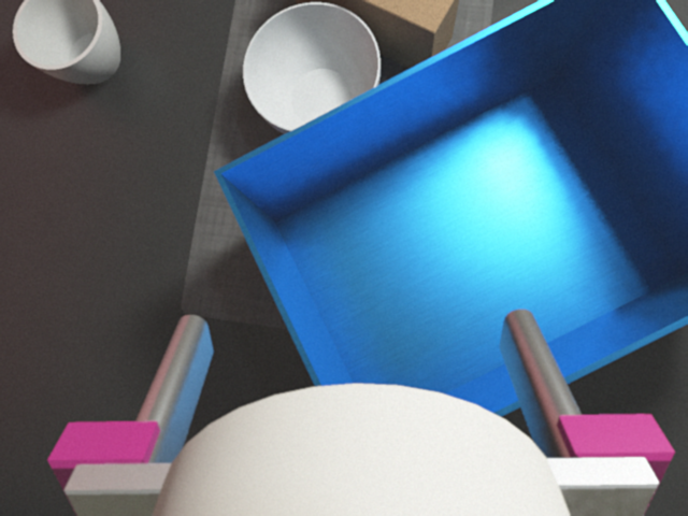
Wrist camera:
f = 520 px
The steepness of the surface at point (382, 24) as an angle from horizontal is 90 degrees.
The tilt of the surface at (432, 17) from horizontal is 0 degrees.
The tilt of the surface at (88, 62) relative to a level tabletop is 86 degrees.
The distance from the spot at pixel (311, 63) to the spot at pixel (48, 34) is 0.24 metres.
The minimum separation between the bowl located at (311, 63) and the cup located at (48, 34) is 0.13 metres.
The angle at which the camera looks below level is 80 degrees.
